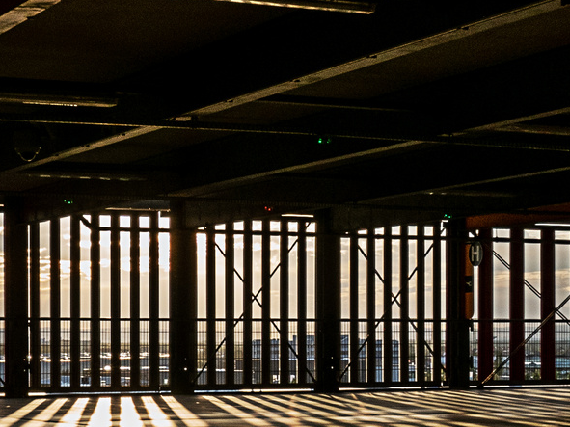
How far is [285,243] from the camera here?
37.9 m

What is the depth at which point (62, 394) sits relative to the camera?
31.9 metres

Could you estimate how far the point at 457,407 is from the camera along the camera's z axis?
25961 mm

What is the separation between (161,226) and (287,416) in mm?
16067

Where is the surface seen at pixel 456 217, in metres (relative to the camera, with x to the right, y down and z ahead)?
(4.78, 0.14, 35.60)

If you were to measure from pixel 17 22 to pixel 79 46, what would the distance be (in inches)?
167

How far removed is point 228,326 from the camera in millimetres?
37209

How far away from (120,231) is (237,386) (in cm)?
584

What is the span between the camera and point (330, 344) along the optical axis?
111 feet

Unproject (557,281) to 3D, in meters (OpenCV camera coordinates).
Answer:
(9.24, 2.39, 43.43)

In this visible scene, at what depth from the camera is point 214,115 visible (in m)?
22.2

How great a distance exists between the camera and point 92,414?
75.5ft

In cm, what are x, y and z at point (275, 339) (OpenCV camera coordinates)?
(-36, 439, 4288)

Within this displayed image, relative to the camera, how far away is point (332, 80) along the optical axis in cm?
1943

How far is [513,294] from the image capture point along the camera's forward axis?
4153 centimetres
